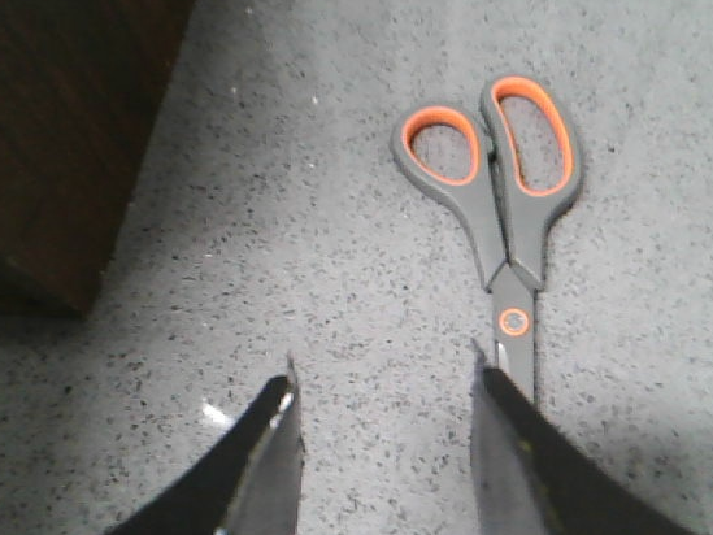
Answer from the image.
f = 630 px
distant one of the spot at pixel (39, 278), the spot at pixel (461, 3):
the spot at pixel (461, 3)
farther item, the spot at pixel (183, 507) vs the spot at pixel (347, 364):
the spot at pixel (347, 364)
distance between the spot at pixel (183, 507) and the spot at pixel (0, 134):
6.6 inches
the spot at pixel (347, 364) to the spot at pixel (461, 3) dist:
7.9 inches
